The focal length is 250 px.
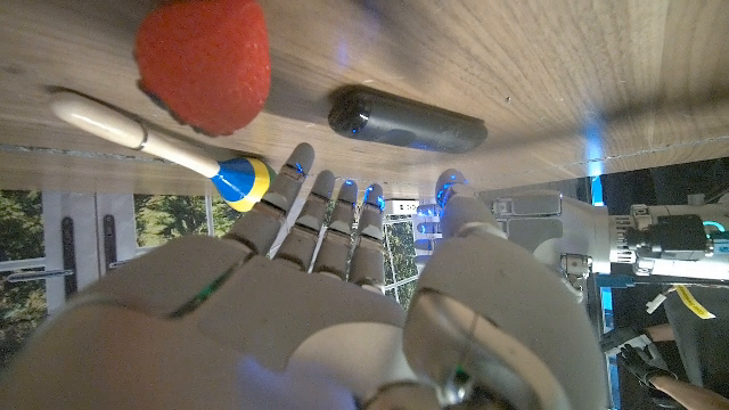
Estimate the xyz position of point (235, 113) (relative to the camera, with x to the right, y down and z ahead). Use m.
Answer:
(-0.052, -0.036, 0.099)

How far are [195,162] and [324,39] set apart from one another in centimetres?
15.8

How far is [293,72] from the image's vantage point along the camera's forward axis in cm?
13.6

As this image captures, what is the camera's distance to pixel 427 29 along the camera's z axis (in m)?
0.112

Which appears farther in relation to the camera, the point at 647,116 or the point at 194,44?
the point at 647,116

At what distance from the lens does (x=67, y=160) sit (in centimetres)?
25.2

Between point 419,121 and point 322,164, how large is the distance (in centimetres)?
18.8

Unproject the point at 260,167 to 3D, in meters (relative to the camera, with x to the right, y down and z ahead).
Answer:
(-0.115, -0.046, 0.268)

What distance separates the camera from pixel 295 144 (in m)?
0.248

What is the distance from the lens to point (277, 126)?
20.7 centimetres

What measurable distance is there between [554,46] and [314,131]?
0.169 metres

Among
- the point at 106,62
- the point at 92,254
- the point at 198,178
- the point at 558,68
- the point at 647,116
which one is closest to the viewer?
the point at 106,62

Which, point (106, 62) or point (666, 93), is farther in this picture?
point (666, 93)

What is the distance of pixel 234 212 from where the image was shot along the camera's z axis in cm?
56.2

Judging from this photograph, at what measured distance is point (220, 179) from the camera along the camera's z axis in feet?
0.781

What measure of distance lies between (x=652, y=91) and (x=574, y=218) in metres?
0.115

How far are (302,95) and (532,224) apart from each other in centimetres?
26.0

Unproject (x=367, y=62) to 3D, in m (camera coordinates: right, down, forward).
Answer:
(-0.001, -0.073, 0.131)

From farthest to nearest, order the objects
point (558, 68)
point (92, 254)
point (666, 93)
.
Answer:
point (92, 254)
point (666, 93)
point (558, 68)

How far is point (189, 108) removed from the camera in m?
0.090

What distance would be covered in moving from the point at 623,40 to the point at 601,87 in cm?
5.4

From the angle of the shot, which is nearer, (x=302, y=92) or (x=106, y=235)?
(x=302, y=92)

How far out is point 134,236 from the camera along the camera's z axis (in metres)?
0.453
